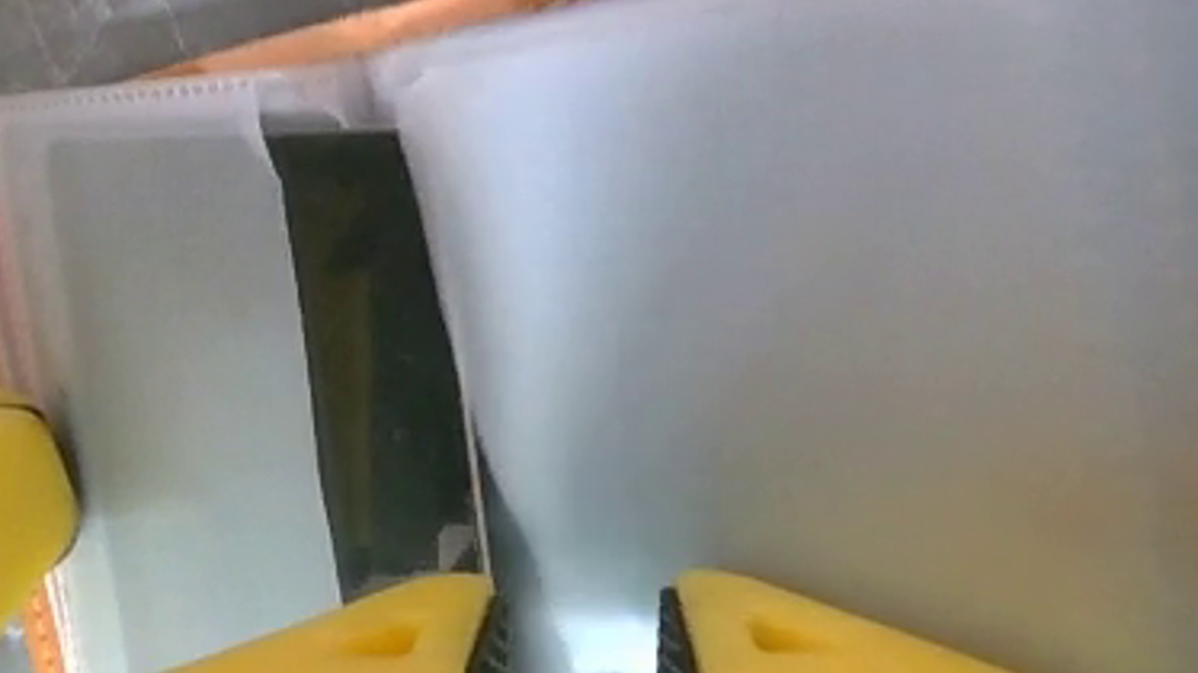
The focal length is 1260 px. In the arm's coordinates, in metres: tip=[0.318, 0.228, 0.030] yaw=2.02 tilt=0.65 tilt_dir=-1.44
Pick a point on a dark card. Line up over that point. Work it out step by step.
Dark card: at (360, 328)
Where the gripper would land: (594, 618)
Offset right in the picture ≈ -0.022 m
Offset up in the picture ≈ 0.018 m
Picture right, in the arm's axes = (cos(yaw), sin(yaw)) = (cos(2.02), sin(2.02)) = (-0.434, 0.901)
Picture up, in the arm's axes = (-sin(yaw), cos(yaw)) = (-0.901, -0.434)
Move = offset right · picture right + offset up · picture up = -0.022 · (-0.434, 0.901) + 0.018 · (-0.901, -0.434) = (-0.007, -0.028) m
New position = tip + move = (0.318, 0.228) + (-0.007, -0.028) = (0.311, 0.200) m
Distance to move = √((-0.007)² + (-0.028)²) = 0.029 m
Lined up before the move (within 0.02 m)? 0.029 ≥ 0.02, so no
